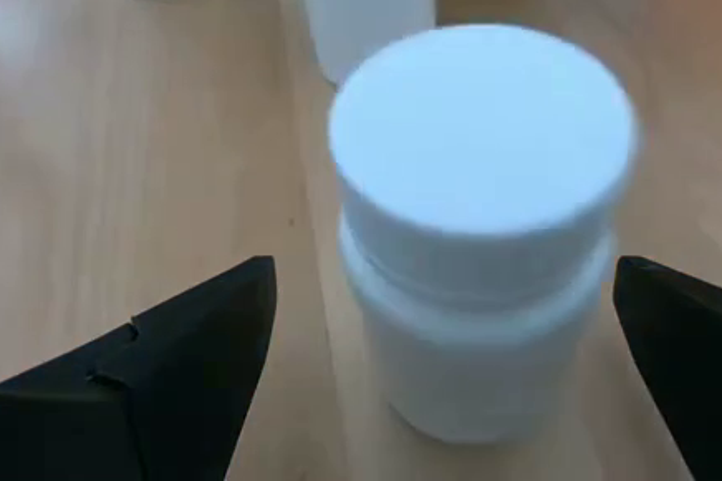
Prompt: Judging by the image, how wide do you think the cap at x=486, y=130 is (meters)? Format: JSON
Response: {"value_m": 0.032}

